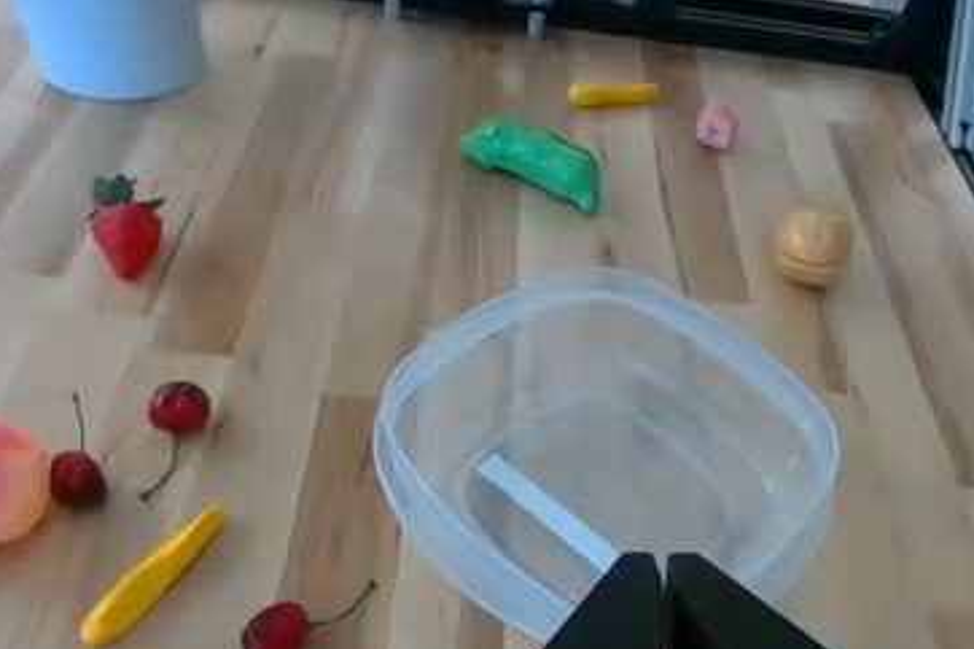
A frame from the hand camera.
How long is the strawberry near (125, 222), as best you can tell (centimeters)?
5 centimeters
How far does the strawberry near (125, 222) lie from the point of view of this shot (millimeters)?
422 millimeters
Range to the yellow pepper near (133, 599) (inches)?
13 inches
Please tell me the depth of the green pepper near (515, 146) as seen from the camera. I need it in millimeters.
523 millimeters
